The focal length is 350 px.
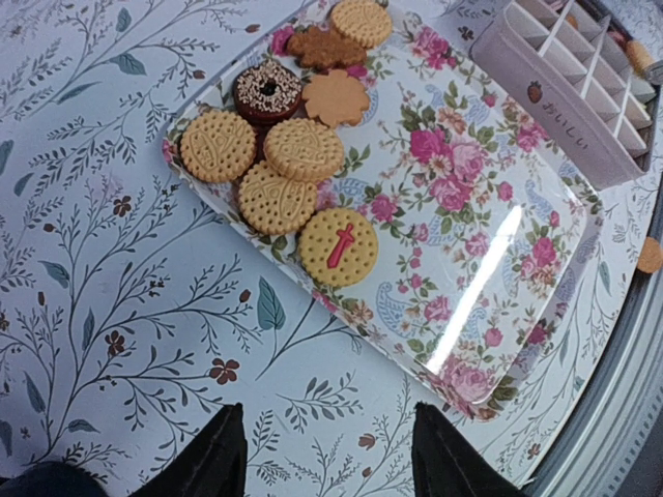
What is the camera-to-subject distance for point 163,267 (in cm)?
20.6

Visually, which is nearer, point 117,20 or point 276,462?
point 276,462

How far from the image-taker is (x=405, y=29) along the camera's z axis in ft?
0.805

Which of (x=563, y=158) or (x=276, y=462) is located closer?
(x=276, y=462)

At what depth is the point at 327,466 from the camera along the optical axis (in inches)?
8.03

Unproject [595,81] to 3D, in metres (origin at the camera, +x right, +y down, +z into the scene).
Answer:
(0.224, -0.137, 0.217)

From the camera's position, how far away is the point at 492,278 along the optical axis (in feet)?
0.757

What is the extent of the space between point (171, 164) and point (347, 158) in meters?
0.112

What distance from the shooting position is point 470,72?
242 mm

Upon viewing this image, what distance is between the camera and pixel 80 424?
0.184 m

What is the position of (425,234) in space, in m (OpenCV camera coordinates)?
(0.064, -0.006, 0.227)

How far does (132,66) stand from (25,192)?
12.6 cm

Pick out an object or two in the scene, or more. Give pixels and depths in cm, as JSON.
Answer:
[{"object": "floral tray", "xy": [487, 238], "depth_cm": 23.3}, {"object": "divided tin", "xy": [559, 118], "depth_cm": 23.1}]

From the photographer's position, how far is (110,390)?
19.1 cm

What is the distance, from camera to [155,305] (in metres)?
0.203

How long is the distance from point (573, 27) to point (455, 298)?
0.972ft

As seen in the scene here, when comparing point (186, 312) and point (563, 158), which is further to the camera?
point (563, 158)

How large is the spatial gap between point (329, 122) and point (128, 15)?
0.206 m
